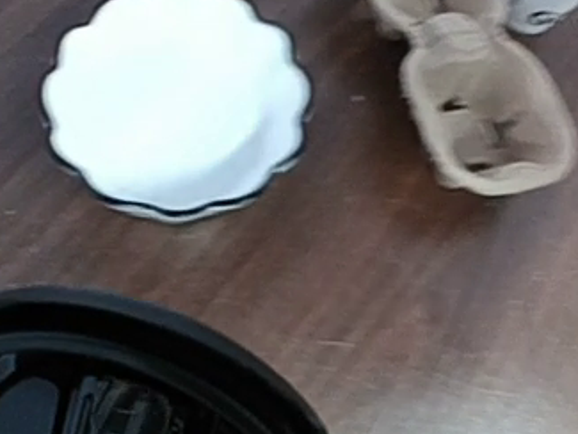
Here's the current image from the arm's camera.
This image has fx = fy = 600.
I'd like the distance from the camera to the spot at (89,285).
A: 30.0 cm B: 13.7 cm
A: 30.0 cm

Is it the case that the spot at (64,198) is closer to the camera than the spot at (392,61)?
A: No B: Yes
B: Yes

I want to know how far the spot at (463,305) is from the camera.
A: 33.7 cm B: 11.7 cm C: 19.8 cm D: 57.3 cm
A: 33.7 cm

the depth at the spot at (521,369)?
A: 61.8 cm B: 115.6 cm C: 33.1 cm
C: 33.1 cm

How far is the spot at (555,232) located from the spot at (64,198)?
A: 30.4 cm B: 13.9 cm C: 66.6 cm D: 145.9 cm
A: 30.4 cm

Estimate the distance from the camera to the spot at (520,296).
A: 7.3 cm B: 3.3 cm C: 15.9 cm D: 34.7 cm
D: 34.7 cm

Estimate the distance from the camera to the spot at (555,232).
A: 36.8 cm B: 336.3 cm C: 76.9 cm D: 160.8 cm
A: 36.8 cm

